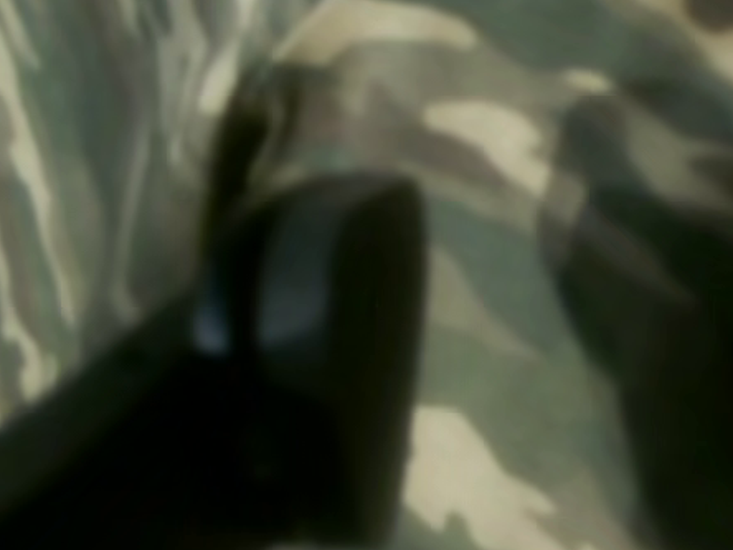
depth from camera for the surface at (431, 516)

I'd estimate 141mm.

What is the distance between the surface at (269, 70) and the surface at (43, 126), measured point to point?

Roughly 105mm in a straight line.

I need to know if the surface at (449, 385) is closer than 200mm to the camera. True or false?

True.

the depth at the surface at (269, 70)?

168mm.

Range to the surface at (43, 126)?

It's about 253mm away.

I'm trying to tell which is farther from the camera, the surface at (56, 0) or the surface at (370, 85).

The surface at (56, 0) is more distant.

